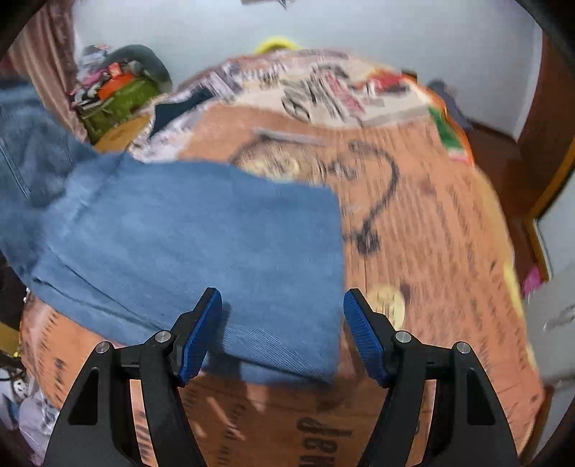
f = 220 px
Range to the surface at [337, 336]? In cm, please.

12.3

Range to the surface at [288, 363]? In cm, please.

11.1

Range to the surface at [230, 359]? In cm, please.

11.8

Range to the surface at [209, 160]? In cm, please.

28.5

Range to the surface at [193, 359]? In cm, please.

7.0

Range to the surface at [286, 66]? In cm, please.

52.5

